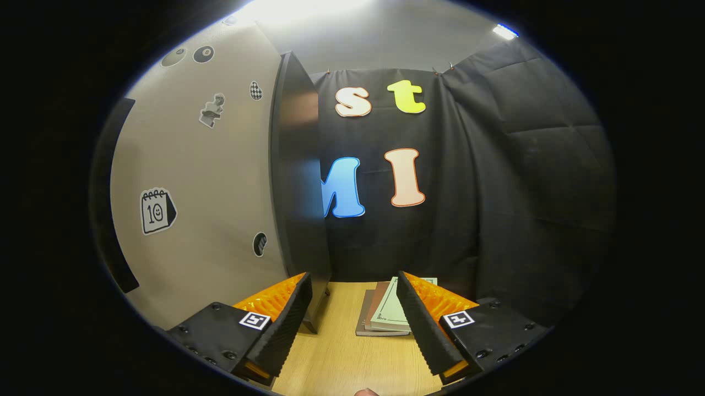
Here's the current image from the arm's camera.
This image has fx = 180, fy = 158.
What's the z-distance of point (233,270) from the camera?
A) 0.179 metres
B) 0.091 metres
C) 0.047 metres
A
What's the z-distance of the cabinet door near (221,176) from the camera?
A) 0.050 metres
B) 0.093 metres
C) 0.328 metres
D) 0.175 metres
D
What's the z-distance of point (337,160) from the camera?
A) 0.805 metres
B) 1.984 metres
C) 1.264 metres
A
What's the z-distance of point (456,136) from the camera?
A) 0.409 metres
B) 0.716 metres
B
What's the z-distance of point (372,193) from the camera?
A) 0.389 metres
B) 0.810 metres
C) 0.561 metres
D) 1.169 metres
B
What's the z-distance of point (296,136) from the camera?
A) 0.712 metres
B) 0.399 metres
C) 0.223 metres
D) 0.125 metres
B
